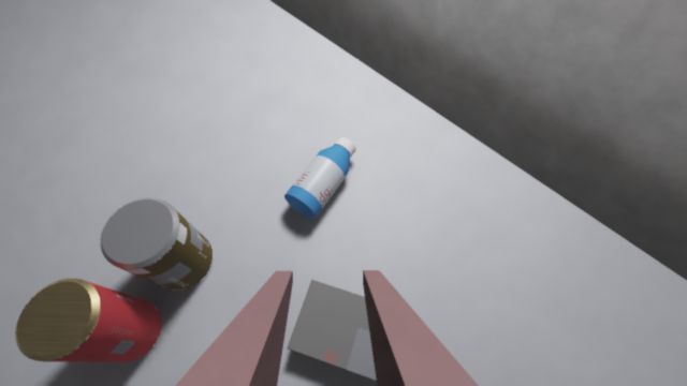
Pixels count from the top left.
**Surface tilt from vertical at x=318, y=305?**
90 deg

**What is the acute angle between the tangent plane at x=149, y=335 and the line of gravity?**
0 deg

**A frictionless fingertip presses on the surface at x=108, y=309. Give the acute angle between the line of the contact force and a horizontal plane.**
0 deg

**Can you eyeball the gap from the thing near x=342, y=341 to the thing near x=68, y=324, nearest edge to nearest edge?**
15 cm

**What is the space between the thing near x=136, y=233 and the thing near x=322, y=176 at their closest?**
11 cm

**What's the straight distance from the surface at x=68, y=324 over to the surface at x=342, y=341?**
25 cm

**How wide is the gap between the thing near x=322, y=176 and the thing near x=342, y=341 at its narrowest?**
8 cm

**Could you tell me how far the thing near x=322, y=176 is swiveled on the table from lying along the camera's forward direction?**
31 deg

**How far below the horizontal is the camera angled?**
63 deg

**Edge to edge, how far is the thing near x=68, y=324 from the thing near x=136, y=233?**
2 cm

